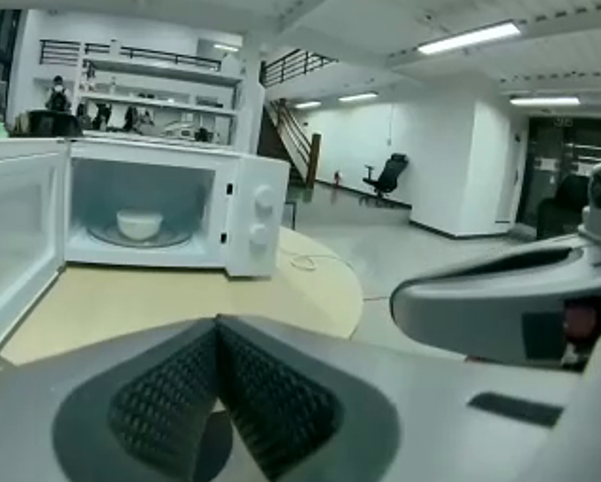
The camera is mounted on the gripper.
Can you tell me whether the point at (x=40, y=271) or the point at (x=85, y=89) is closer to the camera?
Answer:
That's the point at (x=40, y=271).
The point at (x=375, y=142) or the point at (x=169, y=223), which one's closer?
Answer:
That would be the point at (x=169, y=223).
Checking: how far is the point at (x=388, y=223) from my camera right now?
Answer:
I'd estimate 18.2 ft.
please estimate depth for the point at (x=333, y=125)
Answer:
It's 21.1 ft away.
How far from the point at (x=375, y=142) is the point at (x=138, y=250)?
Answer:
Estimated: 20.1 ft.
What depth would a depth sensor at the camera report for the point at (x=138, y=250)?
Answer:
Estimated at 1.7 ft.
